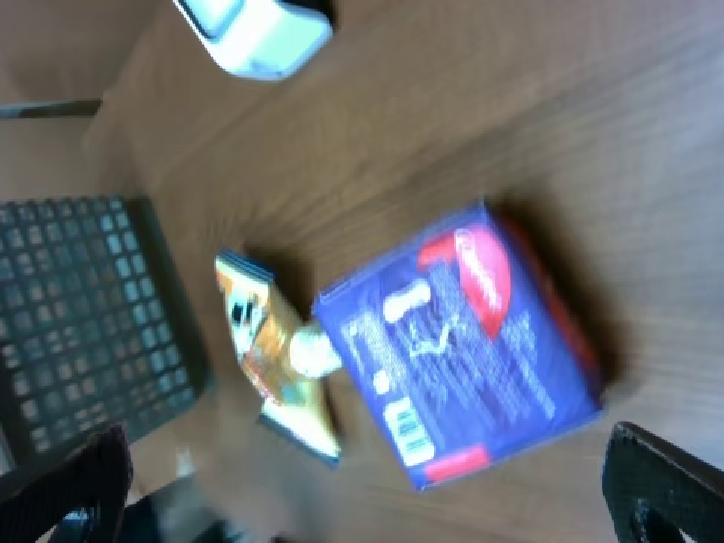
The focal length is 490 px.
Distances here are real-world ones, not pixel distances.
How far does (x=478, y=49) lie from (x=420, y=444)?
231mm

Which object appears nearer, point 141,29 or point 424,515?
point 424,515

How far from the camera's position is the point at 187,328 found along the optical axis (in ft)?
2.46

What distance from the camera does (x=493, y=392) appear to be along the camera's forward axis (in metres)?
0.26

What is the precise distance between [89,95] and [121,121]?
4.06 inches

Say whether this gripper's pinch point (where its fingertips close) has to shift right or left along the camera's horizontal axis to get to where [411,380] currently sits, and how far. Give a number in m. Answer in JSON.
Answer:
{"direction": "right", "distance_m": 0.028}

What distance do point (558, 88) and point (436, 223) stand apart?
11.8 centimetres

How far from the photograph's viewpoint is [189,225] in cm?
67.3

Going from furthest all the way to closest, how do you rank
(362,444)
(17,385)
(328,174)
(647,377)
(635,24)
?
(17,385)
(362,444)
(328,174)
(647,377)
(635,24)

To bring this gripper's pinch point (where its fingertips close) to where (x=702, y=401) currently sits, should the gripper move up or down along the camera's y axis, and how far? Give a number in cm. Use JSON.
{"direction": "down", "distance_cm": 3.0}

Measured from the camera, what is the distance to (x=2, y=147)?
0.93m

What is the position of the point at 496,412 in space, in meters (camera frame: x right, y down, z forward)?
(0.072, 0.075, 0.260)

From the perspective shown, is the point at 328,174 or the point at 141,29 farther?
the point at 141,29

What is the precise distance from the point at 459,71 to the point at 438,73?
1.6 cm

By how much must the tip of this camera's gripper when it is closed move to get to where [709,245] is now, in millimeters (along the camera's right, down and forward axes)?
(157, -46, 124)

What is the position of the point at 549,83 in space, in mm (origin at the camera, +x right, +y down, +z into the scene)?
(98, -98, 253)

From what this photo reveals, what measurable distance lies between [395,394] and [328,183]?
0.20m

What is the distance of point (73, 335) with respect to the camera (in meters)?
0.64

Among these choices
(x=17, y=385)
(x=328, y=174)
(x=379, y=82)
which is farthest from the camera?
(x=17, y=385)

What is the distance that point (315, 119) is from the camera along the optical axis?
40.5cm

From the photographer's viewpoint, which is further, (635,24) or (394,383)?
(394,383)

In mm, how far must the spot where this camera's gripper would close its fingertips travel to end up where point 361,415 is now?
398

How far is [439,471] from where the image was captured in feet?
0.93

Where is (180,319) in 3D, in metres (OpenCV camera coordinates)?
(-0.276, 0.072, 0.742)

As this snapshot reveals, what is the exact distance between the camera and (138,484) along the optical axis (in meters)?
1.00

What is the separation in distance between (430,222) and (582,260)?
10.8cm

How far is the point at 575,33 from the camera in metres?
0.24
